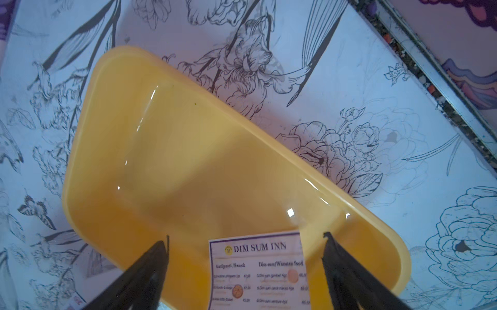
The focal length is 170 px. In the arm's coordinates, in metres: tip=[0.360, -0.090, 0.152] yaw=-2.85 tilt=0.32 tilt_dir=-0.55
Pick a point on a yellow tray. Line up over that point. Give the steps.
Yellow tray: pixel (175, 168)
Where the gripper would land: (268, 168)
Gap right in the image ≈ -0.136 m
Gap up in the image ≈ -0.010 m
Image right, in the arm's axes = (cos(yaw), sin(yaw)) = (cos(-2.85), sin(-2.85)) = (-0.958, -0.287)
Image up, in the arm's axes = (-sin(yaw), cos(yaw)) = (0.287, -0.958)
Move = gap right × image right + gap up × image up = -0.136 × (-0.958, -0.287) + (-0.010) × (0.287, -0.958) = (0.127, 0.049) m
Goal = tip + move = (0.360, -0.090) + (0.127, 0.049) = (0.487, -0.041) m
Length of the move = √(0.127² + 0.049²) = 0.136 m
Already lined up (within 0.02 m)? 0.136 ≥ 0.02, so no
